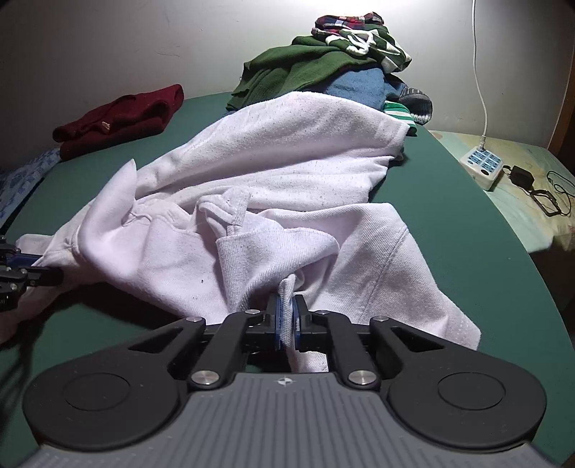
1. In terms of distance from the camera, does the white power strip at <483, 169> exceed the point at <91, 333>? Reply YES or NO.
YES.
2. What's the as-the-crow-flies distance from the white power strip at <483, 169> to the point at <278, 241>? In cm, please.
~59.4 centimetres.
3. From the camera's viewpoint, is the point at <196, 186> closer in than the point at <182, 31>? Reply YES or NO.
YES.
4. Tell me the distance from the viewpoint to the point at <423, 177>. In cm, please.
~30.7 centimetres.
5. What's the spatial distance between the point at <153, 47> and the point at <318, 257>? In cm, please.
~67.3 centimetres.
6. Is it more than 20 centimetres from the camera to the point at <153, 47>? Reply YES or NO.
YES.
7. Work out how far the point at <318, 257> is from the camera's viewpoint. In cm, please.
~15.8 centimetres.
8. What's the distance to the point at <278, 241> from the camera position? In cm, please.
~16.1 centimetres.
